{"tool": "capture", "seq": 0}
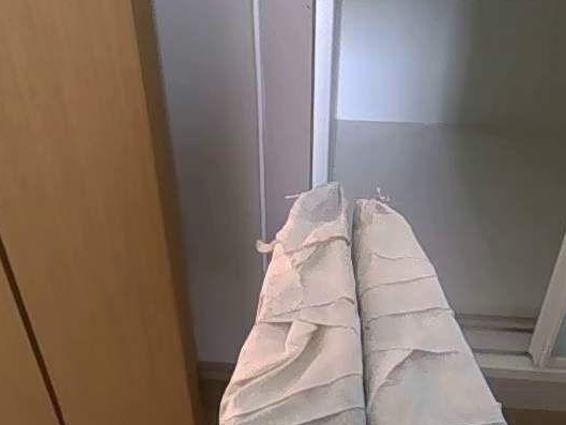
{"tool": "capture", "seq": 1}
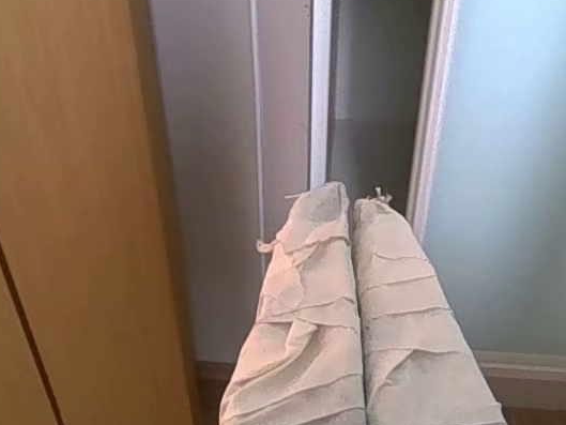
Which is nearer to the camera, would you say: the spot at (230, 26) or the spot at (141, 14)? spot at (141, 14)
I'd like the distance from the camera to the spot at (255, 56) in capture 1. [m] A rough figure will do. 0.59
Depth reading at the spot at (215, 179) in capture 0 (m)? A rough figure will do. 0.67
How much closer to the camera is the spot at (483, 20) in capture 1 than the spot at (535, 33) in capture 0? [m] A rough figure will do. 0.55
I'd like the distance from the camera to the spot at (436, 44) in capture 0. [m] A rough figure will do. 1.16
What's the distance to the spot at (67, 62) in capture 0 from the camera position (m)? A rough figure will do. 0.46
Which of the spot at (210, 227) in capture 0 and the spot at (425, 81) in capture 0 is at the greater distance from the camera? spot at (425, 81) in capture 0
